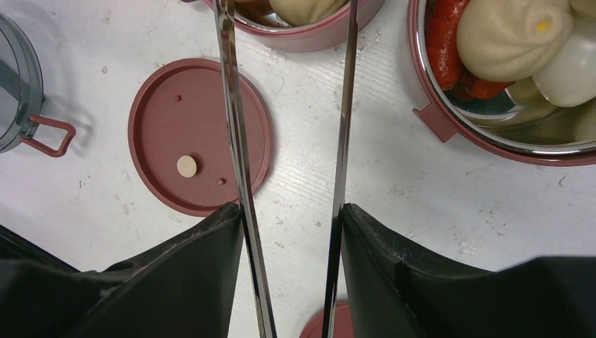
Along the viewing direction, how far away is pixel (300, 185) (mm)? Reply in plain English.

Along the camera's viewing axis, pixel (300, 185) is 279 mm out.

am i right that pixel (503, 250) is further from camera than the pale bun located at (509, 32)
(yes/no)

yes

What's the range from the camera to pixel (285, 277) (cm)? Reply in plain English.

Seen from the camera, pixel (285, 277) lies at a depth of 30.1 cm.

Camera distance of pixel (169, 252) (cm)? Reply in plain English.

Seen from the camera, pixel (169, 252) lies at a depth of 8.2 cm.

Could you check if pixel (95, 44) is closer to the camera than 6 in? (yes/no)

no

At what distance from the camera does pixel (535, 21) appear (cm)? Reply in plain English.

Relative to the camera, pixel (535, 21) sits at a depth of 15.4 cm.

